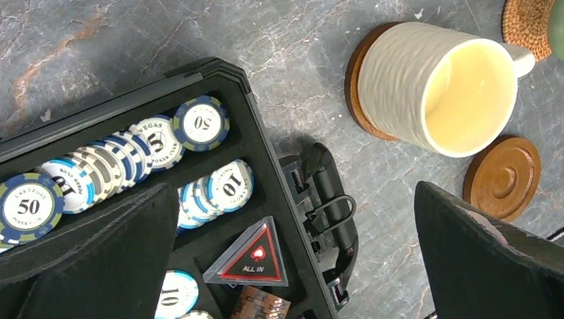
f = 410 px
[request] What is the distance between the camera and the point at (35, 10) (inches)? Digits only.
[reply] 10.4
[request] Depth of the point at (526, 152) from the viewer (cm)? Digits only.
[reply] 45.8
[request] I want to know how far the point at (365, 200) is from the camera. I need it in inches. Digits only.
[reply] 16.1
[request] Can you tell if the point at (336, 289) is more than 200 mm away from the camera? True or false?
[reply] True
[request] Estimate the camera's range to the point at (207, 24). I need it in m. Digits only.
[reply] 0.304
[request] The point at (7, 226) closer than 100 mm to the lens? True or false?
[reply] False
